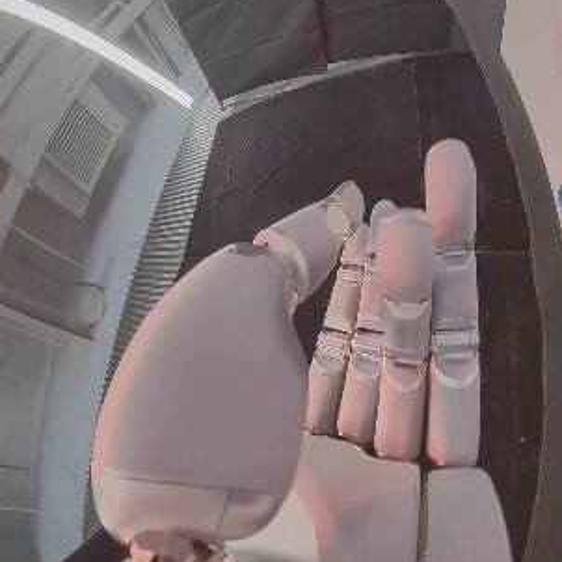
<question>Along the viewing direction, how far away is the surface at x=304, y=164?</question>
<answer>96.0 cm</answer>
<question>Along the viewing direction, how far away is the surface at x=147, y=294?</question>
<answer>114.3 cm</answer>
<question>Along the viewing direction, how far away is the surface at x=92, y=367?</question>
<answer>115.3 cm</answer>
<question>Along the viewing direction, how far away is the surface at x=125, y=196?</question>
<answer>153.6 cm</answer>
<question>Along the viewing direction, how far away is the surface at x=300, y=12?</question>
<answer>85.8 cm</answer>
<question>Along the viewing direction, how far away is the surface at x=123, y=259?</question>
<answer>131.7 cm</answer>
